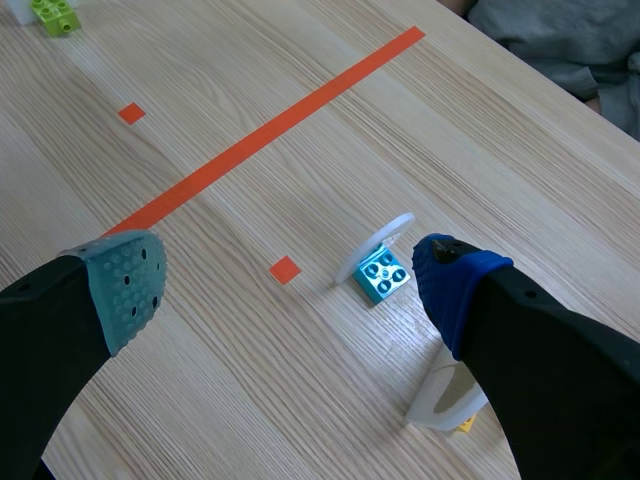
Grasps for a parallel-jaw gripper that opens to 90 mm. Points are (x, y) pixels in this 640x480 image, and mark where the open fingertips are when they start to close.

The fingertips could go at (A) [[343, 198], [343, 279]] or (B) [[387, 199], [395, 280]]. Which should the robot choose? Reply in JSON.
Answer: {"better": "B", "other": "slips"}

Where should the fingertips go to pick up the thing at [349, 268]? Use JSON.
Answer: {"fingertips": [[366, 229], [390, 262]]}

